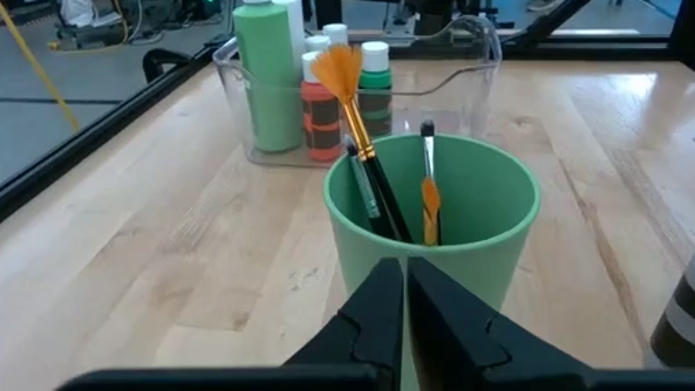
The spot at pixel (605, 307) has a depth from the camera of 27.9 centimeters.
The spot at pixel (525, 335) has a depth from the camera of 6.7 centimeters.
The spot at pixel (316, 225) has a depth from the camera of 36.6 centimeters.
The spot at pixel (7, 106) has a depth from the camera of 290.1 centimeters.
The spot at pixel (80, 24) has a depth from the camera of 409.0 centimeters.
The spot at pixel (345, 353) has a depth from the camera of 6.2 centimeters.
